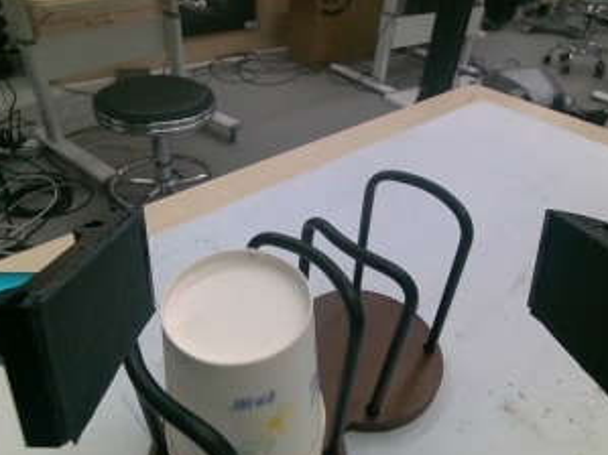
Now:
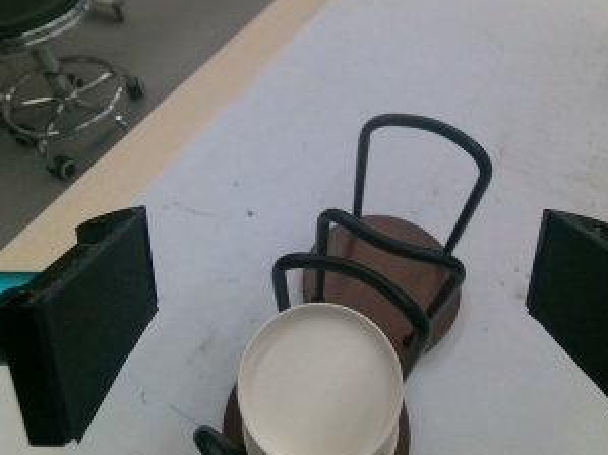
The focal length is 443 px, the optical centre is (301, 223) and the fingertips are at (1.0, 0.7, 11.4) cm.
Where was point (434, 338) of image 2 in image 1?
[393, 411]
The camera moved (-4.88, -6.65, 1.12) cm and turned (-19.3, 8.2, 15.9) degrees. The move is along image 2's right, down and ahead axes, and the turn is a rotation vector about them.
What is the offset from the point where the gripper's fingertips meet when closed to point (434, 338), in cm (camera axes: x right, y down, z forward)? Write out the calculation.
Match in image 1: (393, 411)
Lens distortion: small
Corrected for the turn = (393, 411) rotated by (19.3, -8.2, -15.9) degrees = (348, 230)
Parallax in y = 230 - 338 = -108 px
Pixels from centre = 230 - 223 = 7 px
Depth = (focal length · move down - pixels from centre · move ahead) / parallax = (443 · (-6.65) - 7 · 1.12) / (-108) = (-2945.95 - 7.84) / (-108) = -2953.79 / (-108) = 27.3 cm
Right of the camera = (x - centre x) · depth / focal length = (434 - 301) · 27.3 / 443 = 8.2 cm
Down from the camera = (y - centre y) · depth / focal length = (338 - 223) · 27.3 / 443 = 7.1 cm
Offset = (right, down, depth) - fingertips = (8.2, 7.1, 27.3) - (1.0, 0.7, 11.4) = (7.2, 6.4, 15.9) cm
If I closed now, would that point be between the fingertips? no
